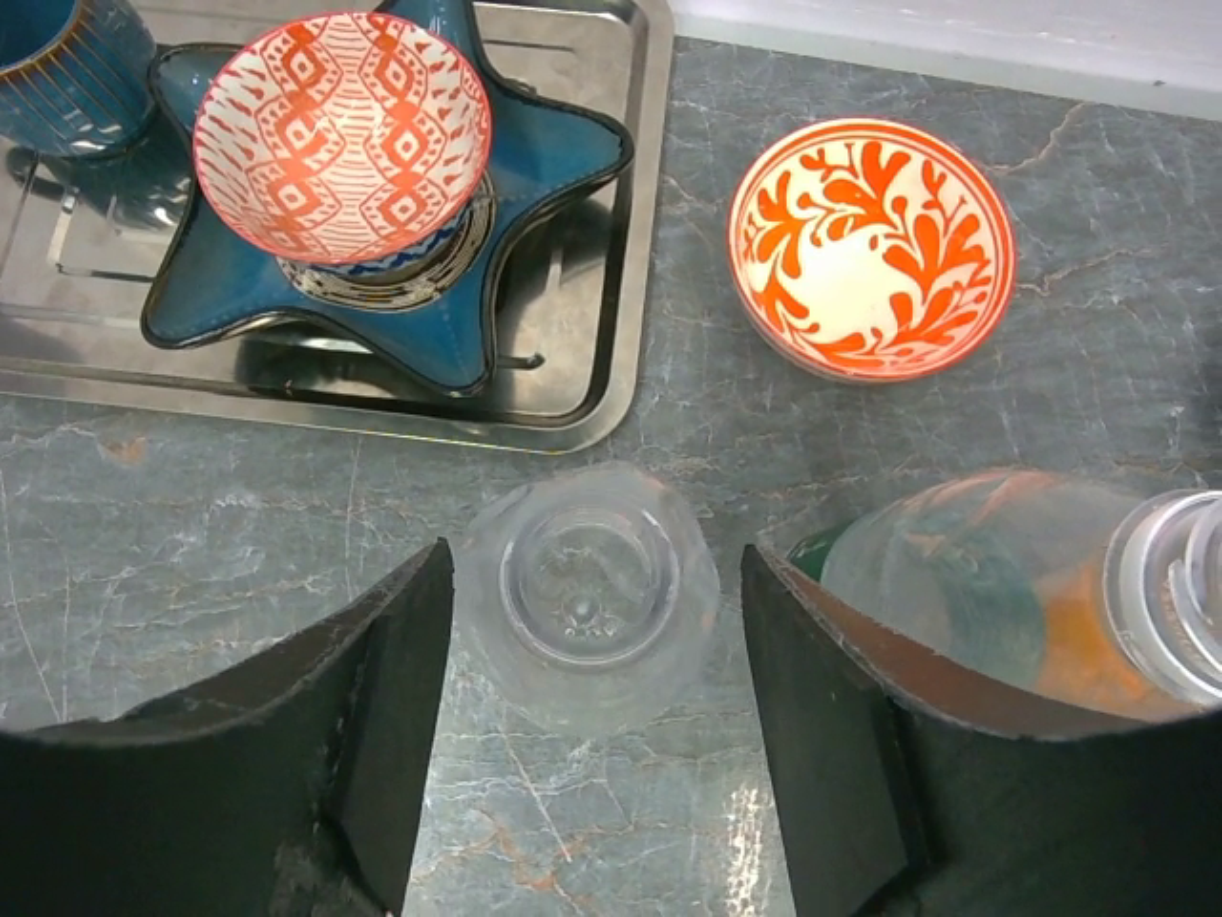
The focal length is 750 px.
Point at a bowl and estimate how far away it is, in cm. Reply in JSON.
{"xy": [346, 125], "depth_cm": 33.5}
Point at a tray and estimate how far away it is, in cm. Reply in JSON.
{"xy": [79, 256], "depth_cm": 35.4}
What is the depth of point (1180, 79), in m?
0.387
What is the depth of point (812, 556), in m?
0.237
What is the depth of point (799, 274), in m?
0.338
